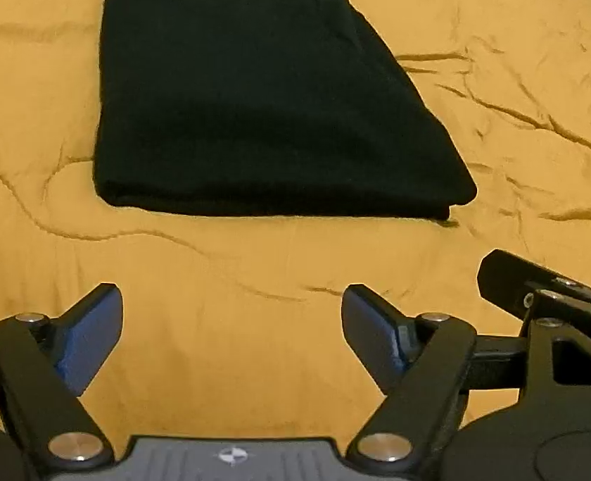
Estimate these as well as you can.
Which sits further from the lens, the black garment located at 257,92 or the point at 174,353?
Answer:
the black garment located at 257,92
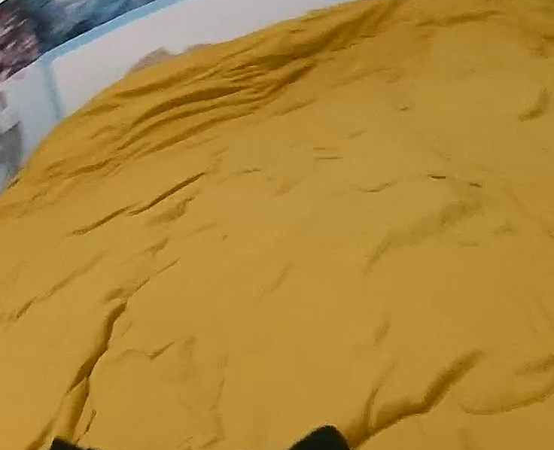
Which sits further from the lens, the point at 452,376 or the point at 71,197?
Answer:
the point at 71,197
